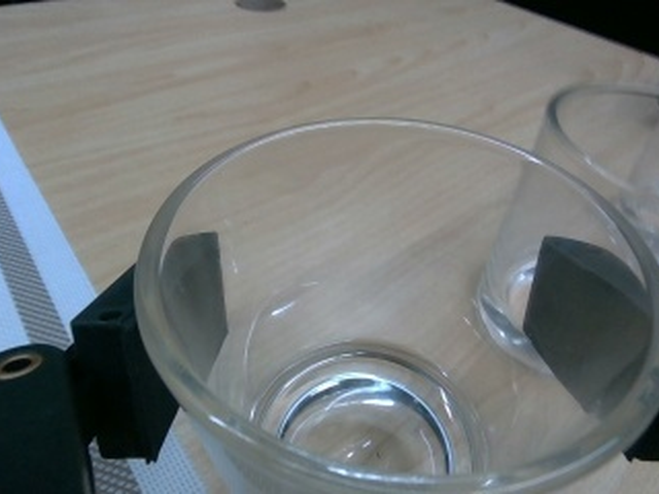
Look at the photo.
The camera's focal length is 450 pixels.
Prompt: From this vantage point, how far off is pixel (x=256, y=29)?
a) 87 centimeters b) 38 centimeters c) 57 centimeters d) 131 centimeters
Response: b

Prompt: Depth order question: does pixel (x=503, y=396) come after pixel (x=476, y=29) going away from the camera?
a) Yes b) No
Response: b

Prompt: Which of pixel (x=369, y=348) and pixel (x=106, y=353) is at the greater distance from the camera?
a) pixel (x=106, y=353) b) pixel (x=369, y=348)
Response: b

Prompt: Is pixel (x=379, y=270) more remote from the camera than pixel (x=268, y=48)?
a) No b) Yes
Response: a

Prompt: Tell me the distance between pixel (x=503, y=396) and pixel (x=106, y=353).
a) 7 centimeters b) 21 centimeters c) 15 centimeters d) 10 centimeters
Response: d

